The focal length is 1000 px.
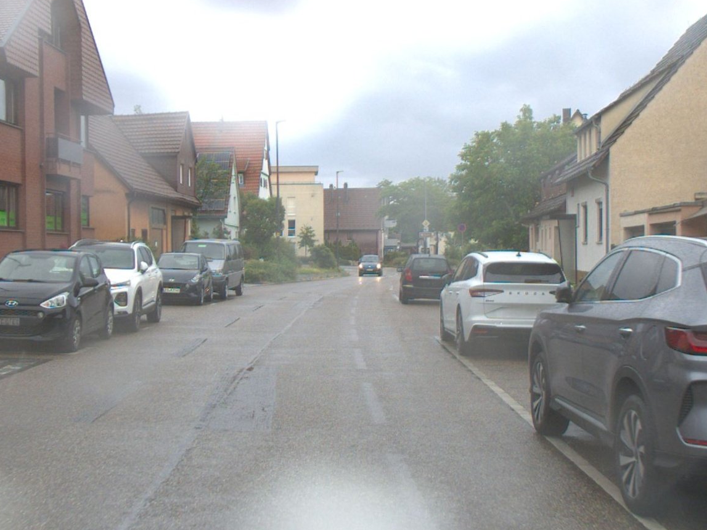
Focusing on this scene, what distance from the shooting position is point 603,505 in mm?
6467

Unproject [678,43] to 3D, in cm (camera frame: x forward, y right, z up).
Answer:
(3986, 1275, 829)

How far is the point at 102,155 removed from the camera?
42.4m

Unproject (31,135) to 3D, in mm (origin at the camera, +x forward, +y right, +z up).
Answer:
(30794, -10154, 3885)

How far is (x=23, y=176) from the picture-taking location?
3010cm

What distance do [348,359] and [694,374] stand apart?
965 cm

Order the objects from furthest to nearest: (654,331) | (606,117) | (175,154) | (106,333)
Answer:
(175,154) → (606,117) → (106,333) → (654,331)

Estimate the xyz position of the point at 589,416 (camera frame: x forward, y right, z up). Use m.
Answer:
(7.47, 1.74, -1.07)

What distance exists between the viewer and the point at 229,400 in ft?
35.3

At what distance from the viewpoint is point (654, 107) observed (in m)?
30.9

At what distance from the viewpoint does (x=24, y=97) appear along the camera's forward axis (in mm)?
30079

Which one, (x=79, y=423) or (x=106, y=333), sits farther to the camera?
(x=106, y=333)

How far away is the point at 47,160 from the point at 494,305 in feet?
68.6

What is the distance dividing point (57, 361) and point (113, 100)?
85.1 ft

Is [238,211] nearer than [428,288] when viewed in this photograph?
No

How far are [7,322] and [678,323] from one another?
10806 mm

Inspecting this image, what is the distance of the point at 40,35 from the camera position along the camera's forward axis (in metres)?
30.7

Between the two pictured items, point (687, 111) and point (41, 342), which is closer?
point (41, 342)

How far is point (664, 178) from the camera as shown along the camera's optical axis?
3150 cm

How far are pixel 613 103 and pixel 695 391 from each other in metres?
29.5

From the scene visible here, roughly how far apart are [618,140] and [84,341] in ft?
69.5

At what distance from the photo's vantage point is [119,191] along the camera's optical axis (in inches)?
1660

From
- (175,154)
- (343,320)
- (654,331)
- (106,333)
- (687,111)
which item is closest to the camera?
(654,331)
